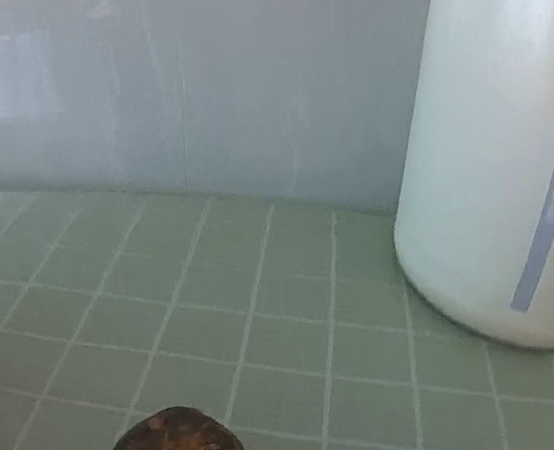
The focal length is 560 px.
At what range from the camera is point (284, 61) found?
336 mm

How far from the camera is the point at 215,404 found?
0.208m

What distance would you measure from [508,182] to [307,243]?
0.415 feet

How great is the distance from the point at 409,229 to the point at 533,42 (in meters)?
0.114

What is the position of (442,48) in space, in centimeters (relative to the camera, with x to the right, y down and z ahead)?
(7.2, -7.8, 23.0)

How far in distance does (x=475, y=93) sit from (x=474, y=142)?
0.066ft

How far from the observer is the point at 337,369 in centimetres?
22.9

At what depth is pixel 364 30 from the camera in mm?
321

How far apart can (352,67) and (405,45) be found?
35mm

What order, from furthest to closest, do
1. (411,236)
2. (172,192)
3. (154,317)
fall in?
(172,192), (411,236), (154,317)

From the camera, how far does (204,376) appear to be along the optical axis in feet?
0.723

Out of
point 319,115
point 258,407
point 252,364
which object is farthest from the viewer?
point 319,115

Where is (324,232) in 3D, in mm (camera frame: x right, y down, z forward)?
(27, 4, 325)

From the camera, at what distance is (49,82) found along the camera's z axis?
0.354 metres

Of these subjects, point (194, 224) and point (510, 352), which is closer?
point (510, 352)

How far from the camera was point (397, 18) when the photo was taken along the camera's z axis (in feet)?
1.034

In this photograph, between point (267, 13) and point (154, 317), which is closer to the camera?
point (154, 317)

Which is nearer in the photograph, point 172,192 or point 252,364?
point 252,364

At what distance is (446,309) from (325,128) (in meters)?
0.144

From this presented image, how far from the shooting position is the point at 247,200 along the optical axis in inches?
13.83

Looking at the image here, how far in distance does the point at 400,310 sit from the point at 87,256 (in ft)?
0.534

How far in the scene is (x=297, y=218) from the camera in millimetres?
337

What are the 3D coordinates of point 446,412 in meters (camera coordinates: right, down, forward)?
(0.070, 0.071, 0.212)
